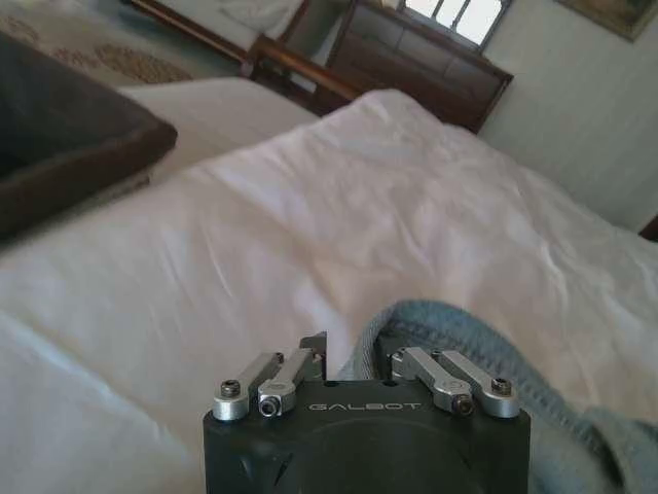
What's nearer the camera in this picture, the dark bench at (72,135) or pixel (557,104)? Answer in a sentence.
Out of the dark bench at (72,135) and pixel (557,104), closest to the camera is the dark bench at (72,135).
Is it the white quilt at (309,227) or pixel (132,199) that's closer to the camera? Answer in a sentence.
The nearer to the camera, of the white quilt at (309,227) and pixel (132,199), is pixel (132,199).
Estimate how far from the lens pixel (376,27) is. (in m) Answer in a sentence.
The distance between the camera and pixel (376,27) comes out to 2.65 meters.
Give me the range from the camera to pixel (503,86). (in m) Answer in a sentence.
The image puts pixel (503,86) at a depth of 2.62 meters.
